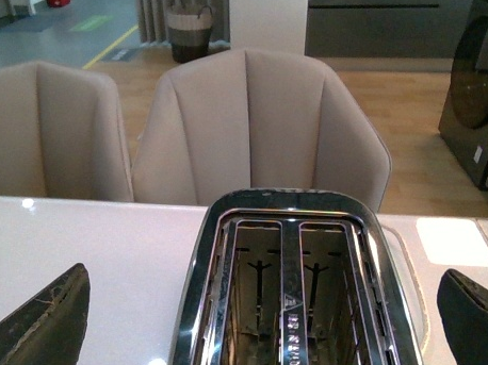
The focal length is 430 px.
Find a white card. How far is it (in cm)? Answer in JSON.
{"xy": [453, 239], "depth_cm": 63.5}
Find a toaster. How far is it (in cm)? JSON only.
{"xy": [196, 352], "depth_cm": 25.7}
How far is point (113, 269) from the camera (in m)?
0.60
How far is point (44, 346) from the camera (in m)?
0.08
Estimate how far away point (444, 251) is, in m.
0.61
